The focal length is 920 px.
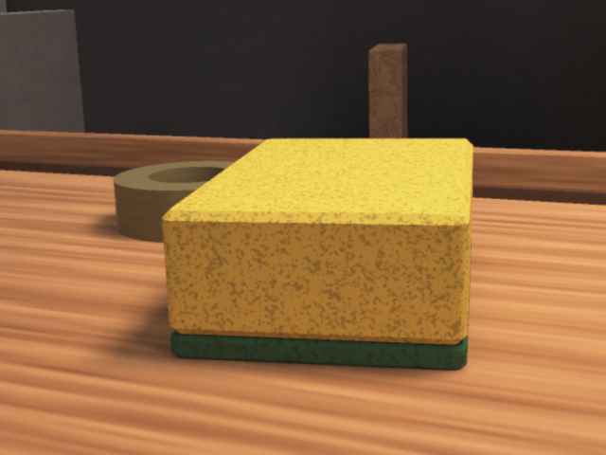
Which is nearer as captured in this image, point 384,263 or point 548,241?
point 384,263

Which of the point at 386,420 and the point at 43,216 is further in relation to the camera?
the point at 43,216

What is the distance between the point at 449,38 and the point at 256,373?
3.236 meters

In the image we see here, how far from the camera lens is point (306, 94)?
363.2 cm

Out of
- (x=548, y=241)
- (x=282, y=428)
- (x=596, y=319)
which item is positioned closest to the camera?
(x=282, y=428)

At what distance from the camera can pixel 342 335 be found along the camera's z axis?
21.1cm

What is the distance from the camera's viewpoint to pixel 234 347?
0.217 metres

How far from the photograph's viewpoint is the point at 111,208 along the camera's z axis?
0.383 metres

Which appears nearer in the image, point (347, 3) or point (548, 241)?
point (548, 241)

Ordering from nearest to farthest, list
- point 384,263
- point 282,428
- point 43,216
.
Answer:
point 282,428 < point 384,263 < point 43,216

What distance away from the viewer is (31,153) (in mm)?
661

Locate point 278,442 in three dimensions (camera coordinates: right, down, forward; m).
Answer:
(-0.005, 0.042, 0.179)

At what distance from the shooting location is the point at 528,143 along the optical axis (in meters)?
3.281

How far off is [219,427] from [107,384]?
3.6cm

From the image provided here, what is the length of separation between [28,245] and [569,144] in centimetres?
308.3

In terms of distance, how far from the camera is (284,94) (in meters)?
3.675

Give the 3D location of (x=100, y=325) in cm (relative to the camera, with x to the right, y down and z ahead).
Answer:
(-5.4, 2.6, 24.5)

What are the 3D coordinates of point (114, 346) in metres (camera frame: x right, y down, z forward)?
(-0.047, 0.030, 0.230)

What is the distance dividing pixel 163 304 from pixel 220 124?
362.6cm

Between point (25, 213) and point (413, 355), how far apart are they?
221mm

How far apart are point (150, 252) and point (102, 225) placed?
0.158 ft

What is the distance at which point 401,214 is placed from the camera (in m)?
0.203

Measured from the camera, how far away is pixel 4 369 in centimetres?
21.8
